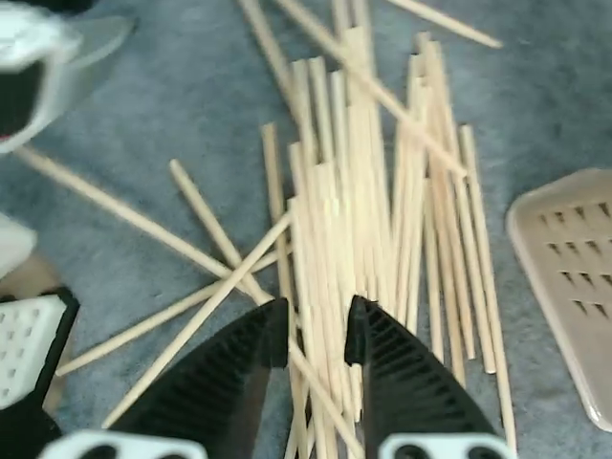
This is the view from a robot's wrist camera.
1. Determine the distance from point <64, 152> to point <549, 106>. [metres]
0.281 metres.
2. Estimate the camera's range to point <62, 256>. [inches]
9.3 inches.
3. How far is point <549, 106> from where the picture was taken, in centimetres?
25.7 centimetres.
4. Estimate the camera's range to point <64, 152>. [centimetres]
24.2 centimetres.
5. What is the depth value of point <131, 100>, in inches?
9.7 inches.
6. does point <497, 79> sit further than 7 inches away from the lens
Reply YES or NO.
YES.
